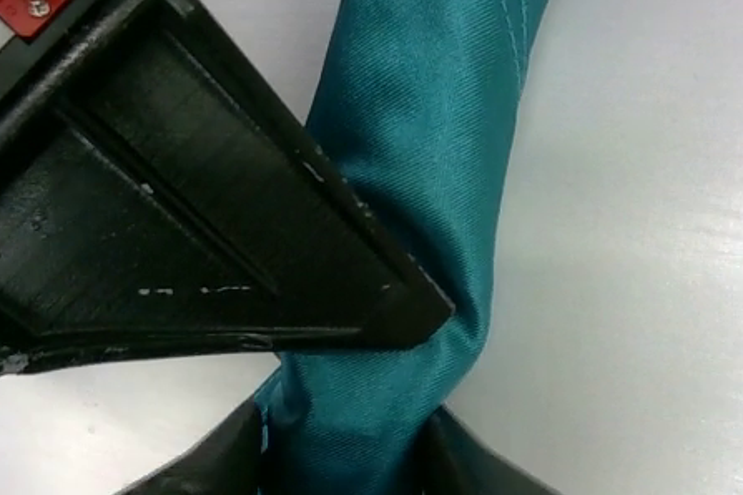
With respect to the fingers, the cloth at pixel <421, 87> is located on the right.
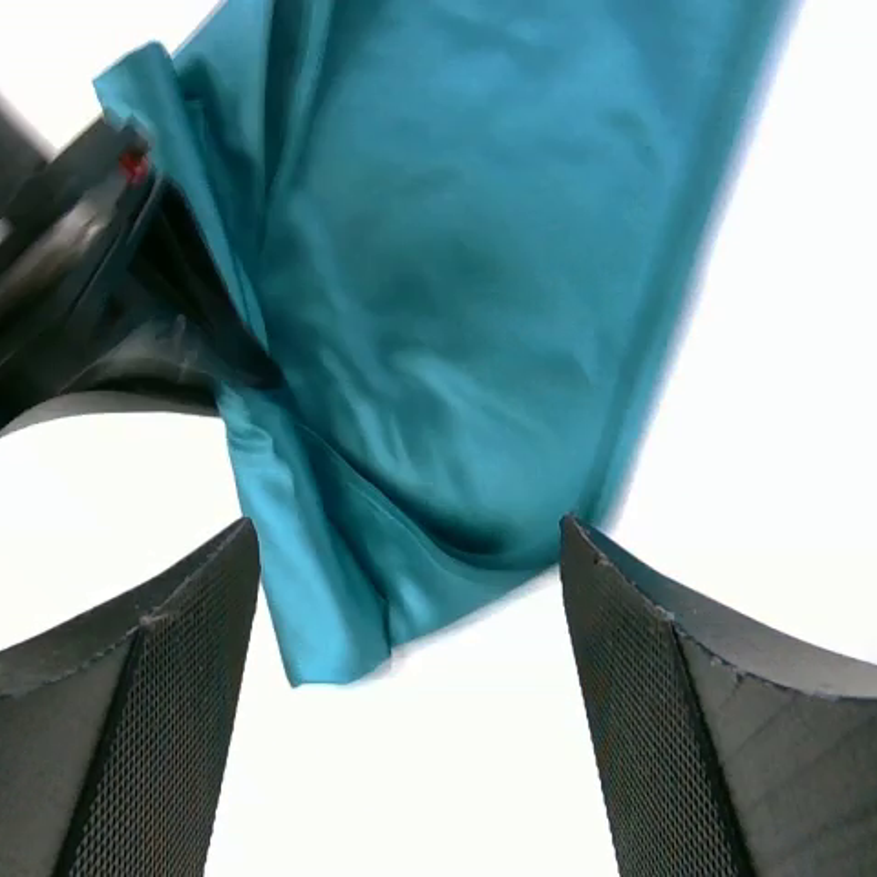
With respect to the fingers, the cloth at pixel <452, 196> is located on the right.
